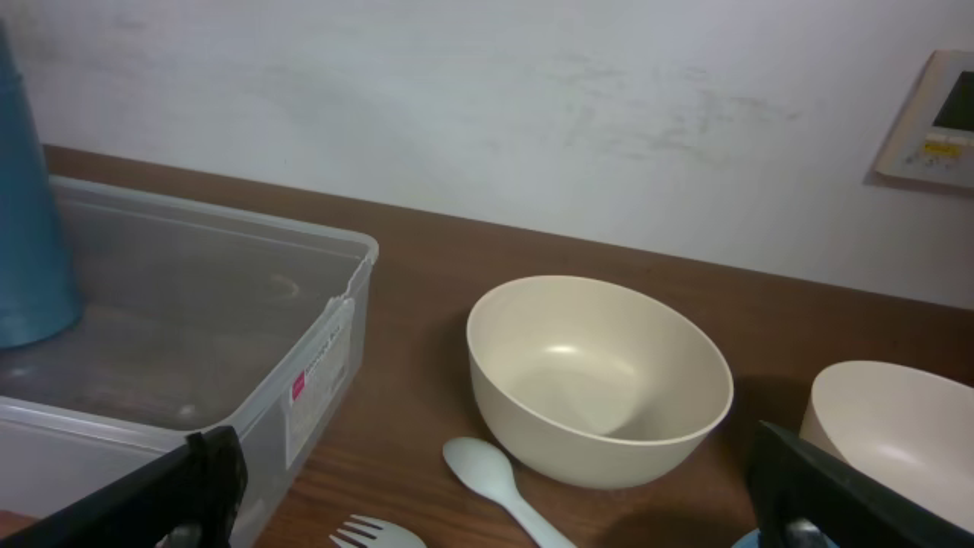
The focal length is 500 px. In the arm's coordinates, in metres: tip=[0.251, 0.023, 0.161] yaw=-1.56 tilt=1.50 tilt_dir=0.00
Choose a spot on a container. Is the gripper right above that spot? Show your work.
Container: at (230, 306)
Spot straight below the gripper: below the picture
Offset right in the picture ≈ -0.177 m
Offset up in the picture ≈ 0.247 m
Picture right, in the arm's axes = (cos(yaw), sin(yaw)) = (cos(-1.56), sin(-1.56)) = (0.011, -1.000)
Picture up, in the arm's axes = (-sin(yaw), cos(yaw)) = (1.000, 0.011)
Move = offset right × picture right + offset up × picture up = -0.177 × (0.011, -1.000) + 0.247 × (1.000, 0.011) = (0.245, 0.180) m
Target = tip + move = (0.251, 0.023) + (0.245, 0.180) = (0.496, 0.203) m
Distance to move = √(0.245² + 0.180²) = 0.304 m
Lined up (within 0.02 m)? 0.304 ≥ 0.02, so no
